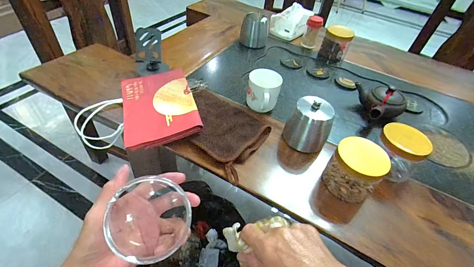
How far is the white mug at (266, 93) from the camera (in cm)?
57.4
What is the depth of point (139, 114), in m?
0.526
